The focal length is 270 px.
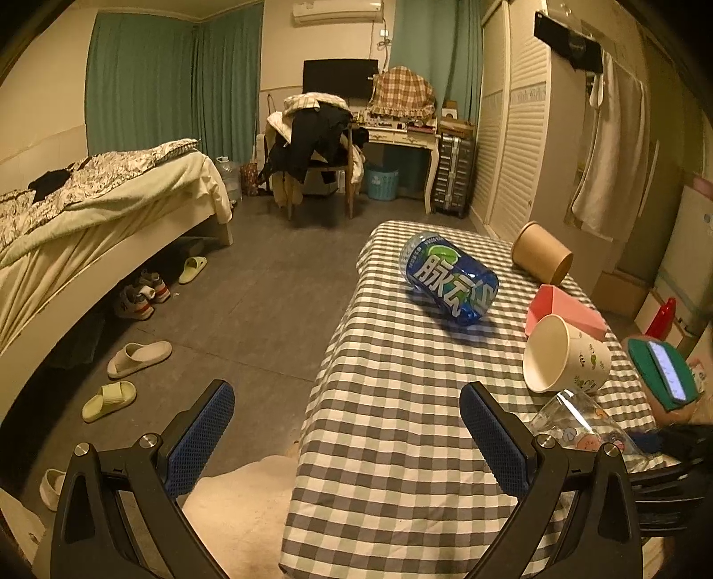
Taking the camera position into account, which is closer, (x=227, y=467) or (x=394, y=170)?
(x=227, y=467)

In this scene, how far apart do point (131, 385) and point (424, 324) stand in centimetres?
97.3

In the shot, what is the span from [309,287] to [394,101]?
196.5 cm

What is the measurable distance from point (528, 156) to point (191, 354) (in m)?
1.854

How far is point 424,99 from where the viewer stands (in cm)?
189.6

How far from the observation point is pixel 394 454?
16.7 cm

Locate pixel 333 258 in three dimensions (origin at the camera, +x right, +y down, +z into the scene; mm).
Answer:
(-75, -259, 1500)

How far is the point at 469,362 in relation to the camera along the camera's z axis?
240 mm

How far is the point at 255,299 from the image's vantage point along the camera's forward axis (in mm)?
1167

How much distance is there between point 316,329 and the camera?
104.2 cm

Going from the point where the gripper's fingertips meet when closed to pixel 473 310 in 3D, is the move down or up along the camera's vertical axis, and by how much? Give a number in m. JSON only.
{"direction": "up", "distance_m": 0.029}

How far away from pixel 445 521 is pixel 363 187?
273.1 cm

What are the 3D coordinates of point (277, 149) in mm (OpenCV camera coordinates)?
(-455, -1024, 1559)

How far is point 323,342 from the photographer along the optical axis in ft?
3.233

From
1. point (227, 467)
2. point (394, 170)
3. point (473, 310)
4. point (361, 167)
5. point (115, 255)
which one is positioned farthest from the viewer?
point (394, 170)

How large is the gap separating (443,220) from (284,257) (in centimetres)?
138.9

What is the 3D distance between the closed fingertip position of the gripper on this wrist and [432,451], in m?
0.100

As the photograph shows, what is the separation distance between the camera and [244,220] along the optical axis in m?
1.968

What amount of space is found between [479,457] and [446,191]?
234.3cm

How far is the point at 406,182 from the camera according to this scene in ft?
7.979

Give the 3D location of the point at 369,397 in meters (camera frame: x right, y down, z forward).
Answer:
(0.018, 0.074, 0.209)

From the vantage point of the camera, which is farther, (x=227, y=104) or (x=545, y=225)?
(x=227, y=104)

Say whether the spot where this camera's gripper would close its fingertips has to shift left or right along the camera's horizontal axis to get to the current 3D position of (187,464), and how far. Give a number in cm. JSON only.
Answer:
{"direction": "left", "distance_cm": 5.0}

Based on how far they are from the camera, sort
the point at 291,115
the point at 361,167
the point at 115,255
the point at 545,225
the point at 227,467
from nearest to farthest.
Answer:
the point at 227,467, the point at 115,255, the point at 545,225, the point at 291,115, the point at 361,167

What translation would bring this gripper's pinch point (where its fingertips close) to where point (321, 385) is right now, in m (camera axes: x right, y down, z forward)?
(-0.022, 0.038, 0.110)

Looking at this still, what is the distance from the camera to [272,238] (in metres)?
1.691

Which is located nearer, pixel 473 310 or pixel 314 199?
pixel 473 310
